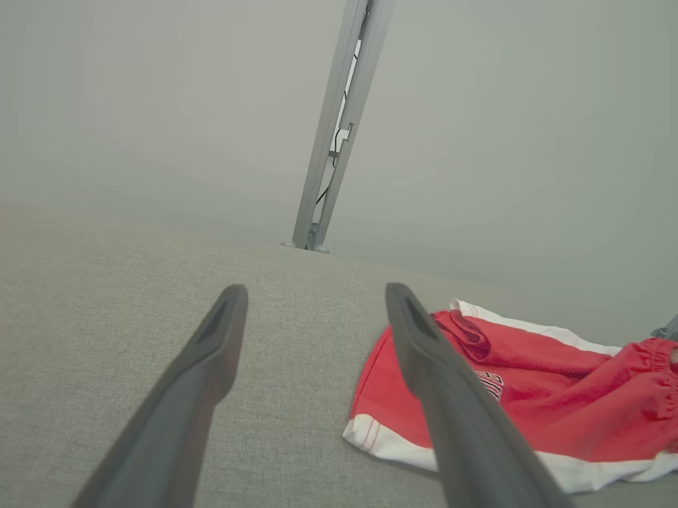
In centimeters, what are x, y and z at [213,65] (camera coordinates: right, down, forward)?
(-21.4, -32.1, 57.4)

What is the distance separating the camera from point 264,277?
362 millimetres

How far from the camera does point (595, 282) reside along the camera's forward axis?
89.3 cm

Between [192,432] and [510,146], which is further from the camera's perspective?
[510,146]

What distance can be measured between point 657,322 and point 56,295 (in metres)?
1.327

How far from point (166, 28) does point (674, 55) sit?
919 millimetres

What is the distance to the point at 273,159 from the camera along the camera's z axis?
66.5 cm

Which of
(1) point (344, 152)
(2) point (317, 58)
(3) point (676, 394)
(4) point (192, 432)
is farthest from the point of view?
(1) point (344, 152)

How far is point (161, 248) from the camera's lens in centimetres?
36.2

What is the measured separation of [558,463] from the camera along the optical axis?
0.710 ft

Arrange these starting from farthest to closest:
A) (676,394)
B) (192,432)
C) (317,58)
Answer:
(317,58) → (676,394) → (192,432)

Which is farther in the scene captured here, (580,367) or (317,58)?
(317,58)

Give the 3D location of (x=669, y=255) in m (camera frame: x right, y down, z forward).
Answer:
(0.811, 0.003, 0.872)

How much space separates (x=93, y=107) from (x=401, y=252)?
2.185 feet

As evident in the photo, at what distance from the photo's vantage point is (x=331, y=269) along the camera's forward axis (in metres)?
0.421

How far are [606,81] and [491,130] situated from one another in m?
0.227

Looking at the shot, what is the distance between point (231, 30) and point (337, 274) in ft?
1.477

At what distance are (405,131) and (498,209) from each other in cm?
27.3

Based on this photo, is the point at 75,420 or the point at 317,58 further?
the point at 317,58

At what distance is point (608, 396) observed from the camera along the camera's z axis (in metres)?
0.264

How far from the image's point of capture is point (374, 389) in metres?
0.253

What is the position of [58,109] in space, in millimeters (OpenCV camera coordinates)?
(-499, -259, 577)

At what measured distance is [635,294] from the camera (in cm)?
92.6
